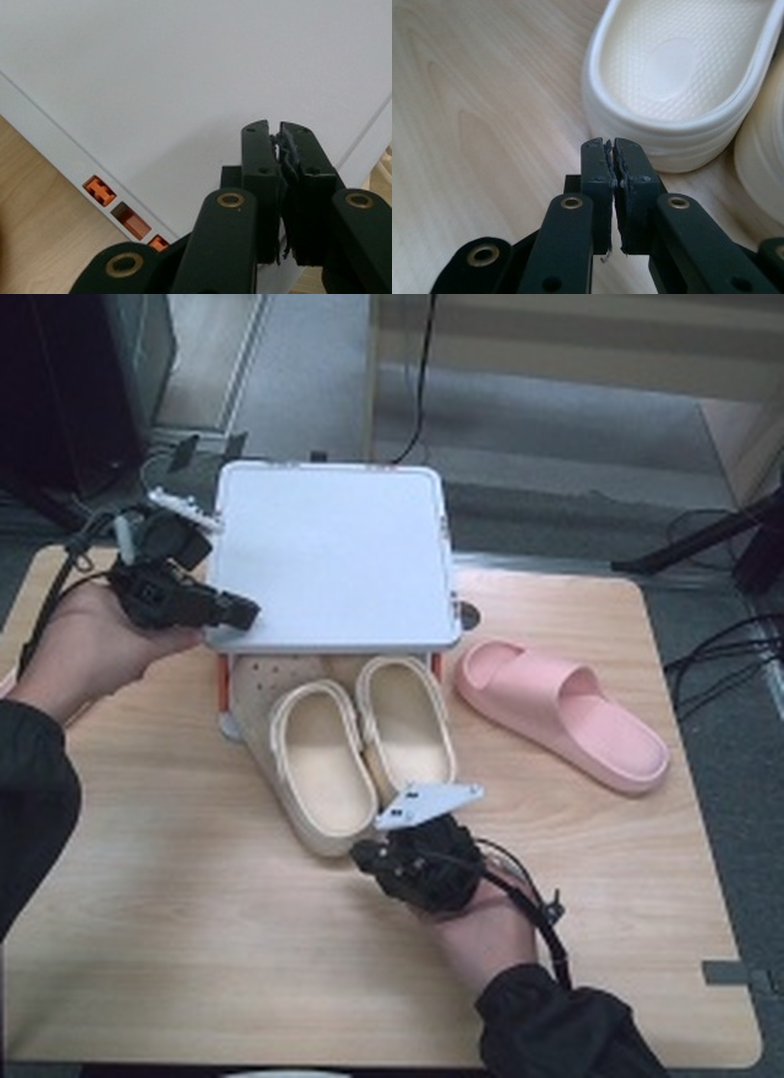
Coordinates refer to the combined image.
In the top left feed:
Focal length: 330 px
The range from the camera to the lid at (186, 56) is 0.12 m.
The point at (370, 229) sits 0.06 m from the camera.
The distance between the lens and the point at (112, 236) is 0.26 m.
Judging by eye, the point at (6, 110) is 0.11 m from the camera.
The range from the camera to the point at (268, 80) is 0.12 m.
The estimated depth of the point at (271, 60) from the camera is 0.13 m.
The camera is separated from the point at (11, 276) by 0.25 m.
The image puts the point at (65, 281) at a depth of 0.25 m.
